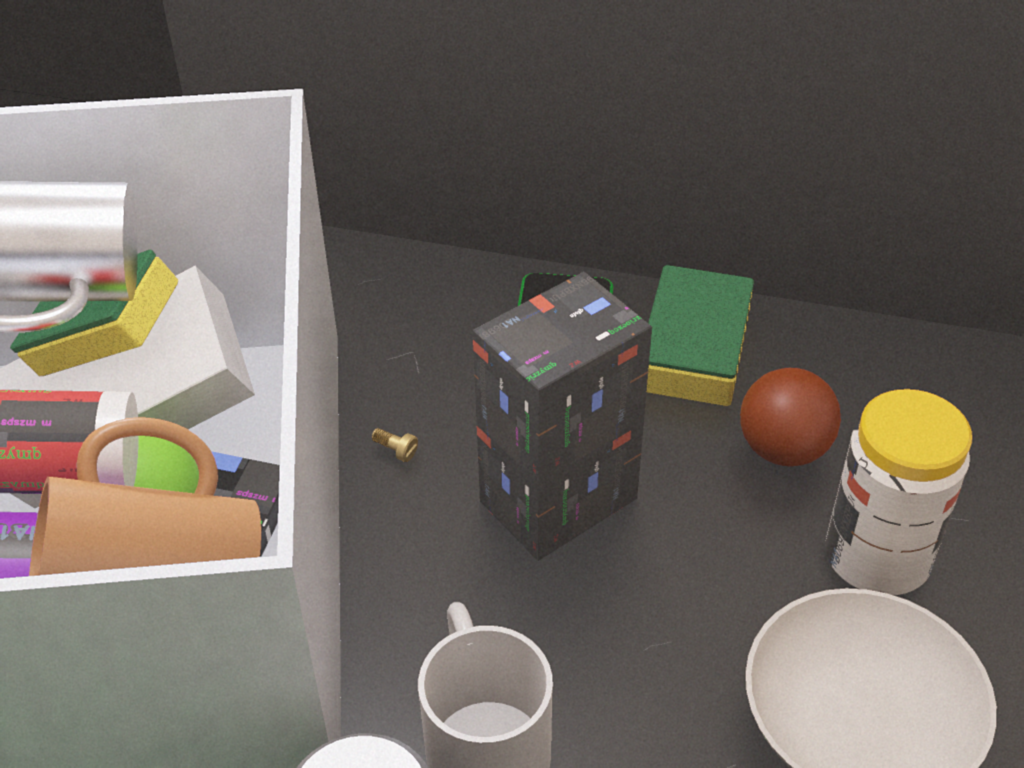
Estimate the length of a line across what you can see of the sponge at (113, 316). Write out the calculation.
Real size: about 11.3 cm
Endpoints: (34, 370), (175, 276)
Size in the image = sqrt((175 - 34)^2 + (370 - 276)^2) = 169 px
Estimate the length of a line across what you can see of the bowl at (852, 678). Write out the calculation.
Real size: about 13.7 cm
Endpoints: (746, 678), (988, 678)
Size in the image = 988 - 746 = 242 px
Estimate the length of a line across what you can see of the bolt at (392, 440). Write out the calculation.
Real size: about 3.3 cm
Endpoints: (374, 431), (415, 452)
Size in the image = sqrt((415 - 374)^2 + (452 - 431)^2) = 46 px
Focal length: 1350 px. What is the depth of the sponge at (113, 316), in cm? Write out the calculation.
Distance from the camera = focal length * real size / size in the image = 1350 * 11.3 / 169 = 90.3 cm
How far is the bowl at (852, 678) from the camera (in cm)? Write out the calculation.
Distance from the camera = focal length * real size / size in the image = 1350 * 13.7 / 242 = 76.4 cm
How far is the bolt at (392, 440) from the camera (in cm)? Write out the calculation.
Distance from the camera = focal length * real size / size in the image = 1350 * 3.3 / 46 = 96.8 cm
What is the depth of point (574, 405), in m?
0.79
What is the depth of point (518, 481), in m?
0.84
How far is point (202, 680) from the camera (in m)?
0.66
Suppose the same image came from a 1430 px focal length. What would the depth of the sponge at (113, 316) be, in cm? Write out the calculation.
Distance from the camera = focal length * real size / size in the image = 1430 * 11.3 / 169 = 95.6 cm
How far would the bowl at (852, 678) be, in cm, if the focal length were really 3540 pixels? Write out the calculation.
Distance from the camera = focal length * real size / size in the image = 3540 * 13.7 / 242 = 200.4 cm
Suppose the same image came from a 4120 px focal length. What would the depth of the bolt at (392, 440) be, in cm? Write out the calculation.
Distance from the camera = focal length * real size / size in the image = 4120 * 3.3 / 46 = 295.6 cm
